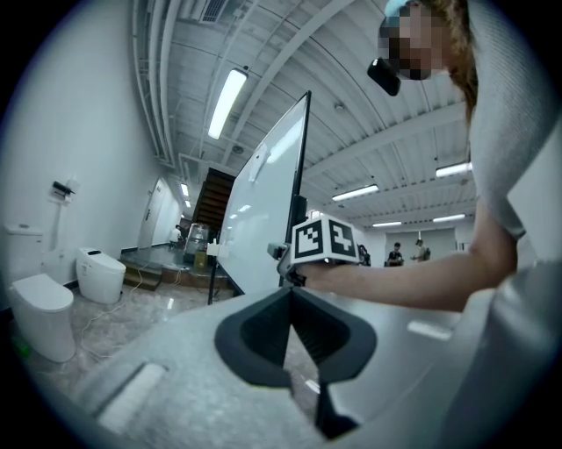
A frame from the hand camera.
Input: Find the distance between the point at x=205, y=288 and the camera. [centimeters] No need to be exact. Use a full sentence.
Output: The point at x=205, y=288 is at a depth of 215 cm.
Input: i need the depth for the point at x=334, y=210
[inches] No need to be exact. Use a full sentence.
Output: From the lens, the point at x=334, y=210 is about 165 in away.
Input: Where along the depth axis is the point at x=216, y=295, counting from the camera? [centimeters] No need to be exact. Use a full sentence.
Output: The point at x=216, y=295 sits 201 cm from the camera.
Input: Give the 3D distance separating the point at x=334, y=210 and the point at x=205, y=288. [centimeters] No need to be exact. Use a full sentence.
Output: In the real scene, the point at x=334, y=210 and the point at x=205, y=288 are separated by 409 cm, point to point.
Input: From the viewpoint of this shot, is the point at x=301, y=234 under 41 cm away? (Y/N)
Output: Y
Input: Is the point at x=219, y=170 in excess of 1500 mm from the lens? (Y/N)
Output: Y
